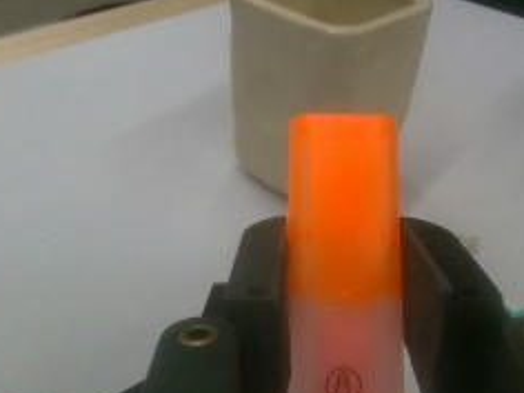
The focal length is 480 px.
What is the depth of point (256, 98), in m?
0.25
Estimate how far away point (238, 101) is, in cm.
25.8
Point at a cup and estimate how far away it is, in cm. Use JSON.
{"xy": [334, 65], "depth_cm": 20.8}
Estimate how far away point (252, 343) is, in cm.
7.3
